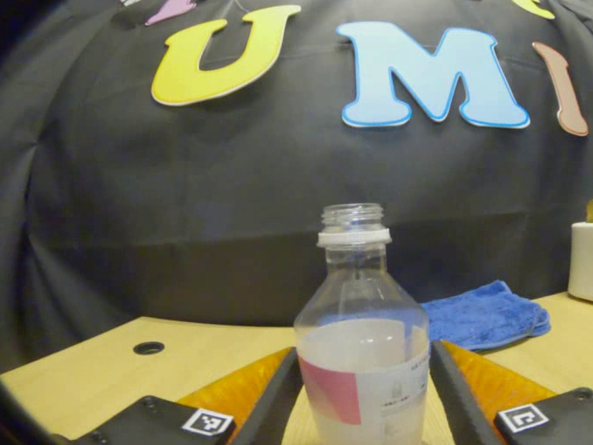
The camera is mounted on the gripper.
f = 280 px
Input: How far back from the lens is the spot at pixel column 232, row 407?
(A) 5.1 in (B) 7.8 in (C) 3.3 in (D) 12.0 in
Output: (C) 3.3 in
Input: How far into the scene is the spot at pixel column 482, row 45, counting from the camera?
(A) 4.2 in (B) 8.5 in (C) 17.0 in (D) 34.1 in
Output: (C) 17.0 in
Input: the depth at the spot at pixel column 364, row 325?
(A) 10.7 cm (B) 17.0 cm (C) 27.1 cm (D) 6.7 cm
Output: (A) 10.7 cm
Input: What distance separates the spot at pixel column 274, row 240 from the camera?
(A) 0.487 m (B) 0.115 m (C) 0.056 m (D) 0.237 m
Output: (A) 0.487 m
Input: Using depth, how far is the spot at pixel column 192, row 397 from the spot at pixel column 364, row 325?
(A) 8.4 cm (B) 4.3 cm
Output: (A) 8.4 cm
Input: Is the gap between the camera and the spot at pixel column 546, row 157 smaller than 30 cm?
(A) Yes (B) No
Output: (B) No
